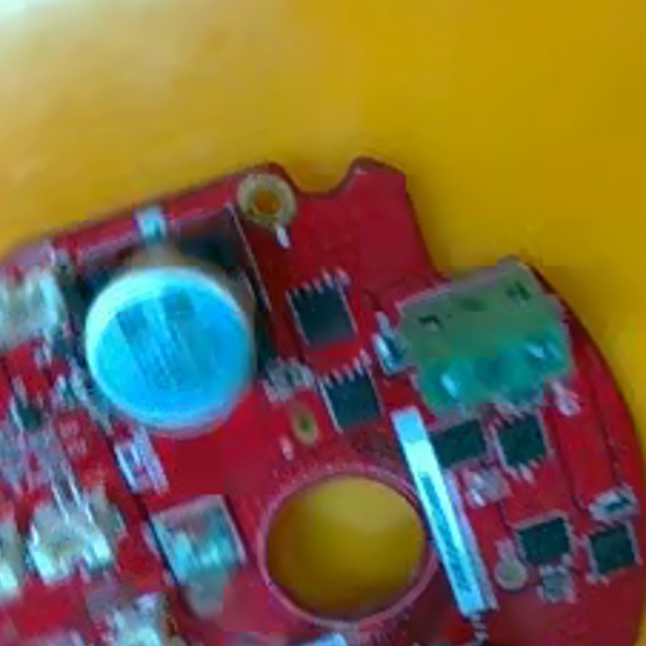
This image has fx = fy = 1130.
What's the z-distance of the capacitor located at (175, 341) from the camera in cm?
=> About 10.6 cm.
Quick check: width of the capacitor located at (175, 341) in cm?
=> About 1.6 cm.
